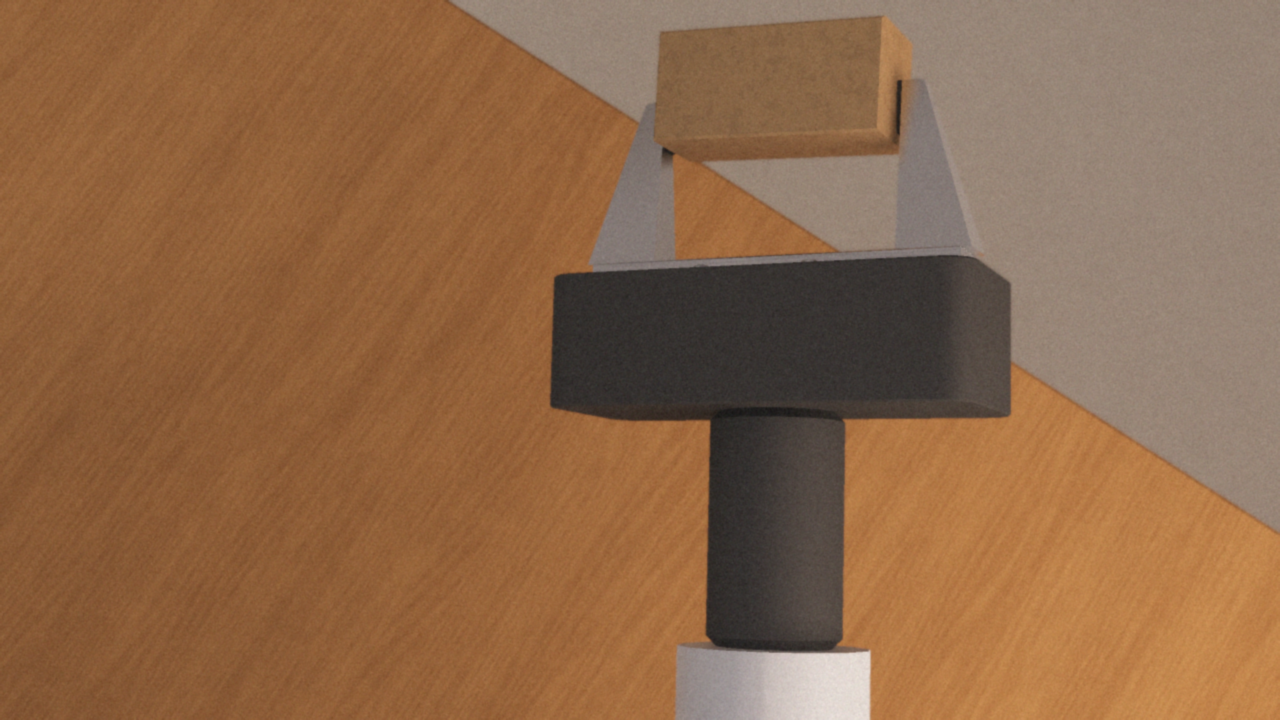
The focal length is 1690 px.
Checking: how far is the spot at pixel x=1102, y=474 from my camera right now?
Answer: 735 mm
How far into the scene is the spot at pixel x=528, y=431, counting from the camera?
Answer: 717 mm
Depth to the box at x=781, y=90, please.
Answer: 509 mm
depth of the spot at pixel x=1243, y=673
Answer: 724 mm
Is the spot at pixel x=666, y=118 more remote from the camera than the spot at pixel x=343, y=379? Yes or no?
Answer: No
